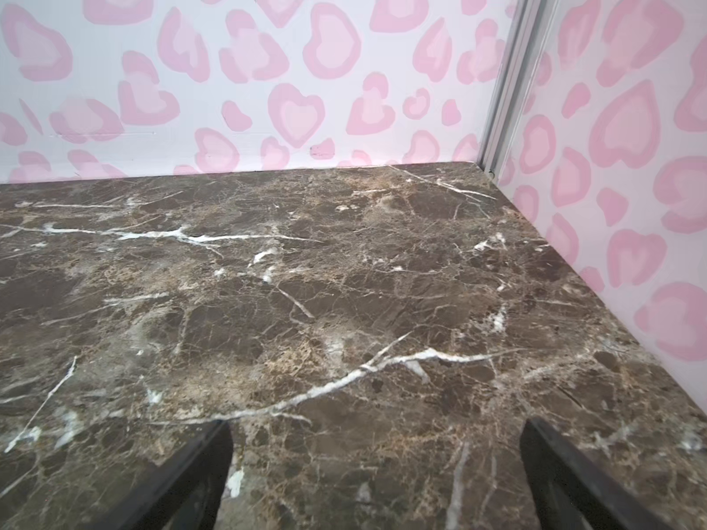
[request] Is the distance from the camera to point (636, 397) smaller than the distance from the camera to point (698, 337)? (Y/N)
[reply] Y
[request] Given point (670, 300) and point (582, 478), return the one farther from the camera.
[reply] point (670, 300)
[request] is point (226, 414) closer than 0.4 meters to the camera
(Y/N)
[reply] Y
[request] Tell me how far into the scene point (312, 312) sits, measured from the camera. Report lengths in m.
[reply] approximately 0.240 meters
